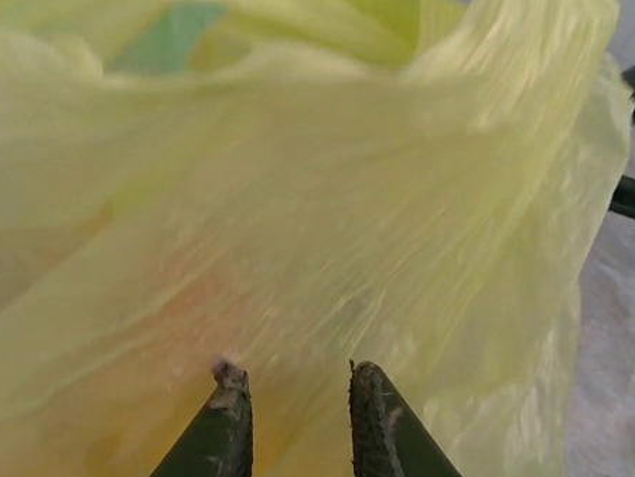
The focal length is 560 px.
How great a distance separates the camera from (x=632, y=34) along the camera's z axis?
606mm

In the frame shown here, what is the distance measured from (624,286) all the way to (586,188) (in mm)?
327

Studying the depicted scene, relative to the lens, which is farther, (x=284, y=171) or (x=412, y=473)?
(x=284, y=171)

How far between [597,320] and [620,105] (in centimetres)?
29.3

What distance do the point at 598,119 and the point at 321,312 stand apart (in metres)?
0.088

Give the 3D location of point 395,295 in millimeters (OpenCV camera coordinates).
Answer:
(17, 12, 125)

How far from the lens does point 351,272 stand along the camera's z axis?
0.120 m

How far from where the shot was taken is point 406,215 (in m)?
0.120

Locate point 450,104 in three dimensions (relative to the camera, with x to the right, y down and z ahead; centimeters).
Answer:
(2.7, -2.8, 11.3)

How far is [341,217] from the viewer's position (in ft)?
0.386

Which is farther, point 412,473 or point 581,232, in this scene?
point 581,232

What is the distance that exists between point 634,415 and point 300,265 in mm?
325

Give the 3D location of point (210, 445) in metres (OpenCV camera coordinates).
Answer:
(-0.013, 0.025, 0.069)

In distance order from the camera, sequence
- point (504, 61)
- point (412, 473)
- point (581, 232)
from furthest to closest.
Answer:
point (581, 232) > point (504, 61) > point (412, 473)

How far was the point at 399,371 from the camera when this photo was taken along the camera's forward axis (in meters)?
0.129

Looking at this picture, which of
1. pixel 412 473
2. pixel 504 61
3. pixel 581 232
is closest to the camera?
pixel 412 473

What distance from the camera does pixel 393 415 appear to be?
0.076 meters

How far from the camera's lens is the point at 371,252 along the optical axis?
0.395ft

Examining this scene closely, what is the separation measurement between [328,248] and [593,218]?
7.2 cm

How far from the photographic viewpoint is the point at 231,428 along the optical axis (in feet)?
0.241

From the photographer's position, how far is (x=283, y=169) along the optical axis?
114 mm

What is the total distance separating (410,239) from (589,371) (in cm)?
29.9
